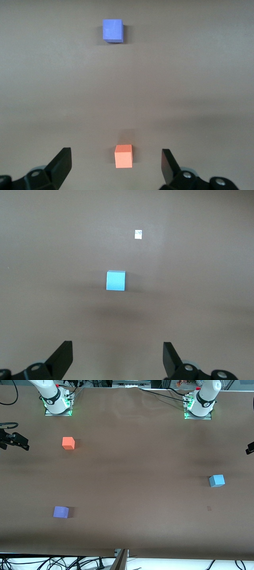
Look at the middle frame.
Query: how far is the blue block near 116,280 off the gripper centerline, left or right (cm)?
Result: left 3.1 cm
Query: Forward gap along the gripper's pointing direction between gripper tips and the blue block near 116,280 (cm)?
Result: 36.2 cm
